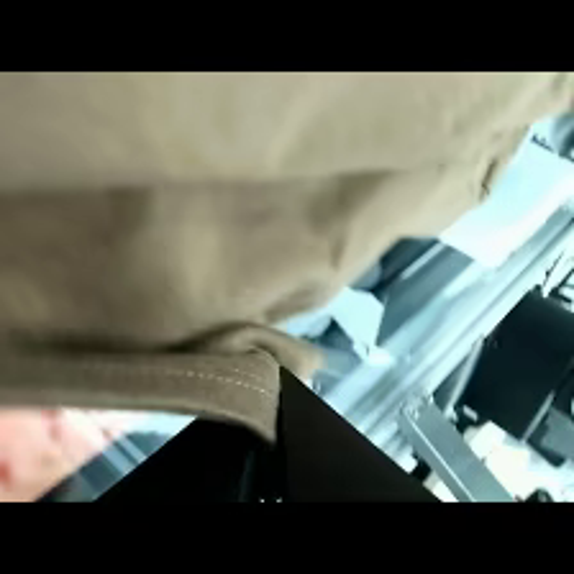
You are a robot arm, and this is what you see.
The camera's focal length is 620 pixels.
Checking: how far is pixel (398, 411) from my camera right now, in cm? 46.4
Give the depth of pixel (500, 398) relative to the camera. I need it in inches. 23.2
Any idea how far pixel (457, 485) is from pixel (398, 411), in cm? 6.8
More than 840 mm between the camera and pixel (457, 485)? No
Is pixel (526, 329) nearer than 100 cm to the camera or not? Yes
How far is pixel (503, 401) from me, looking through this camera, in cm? 58.8
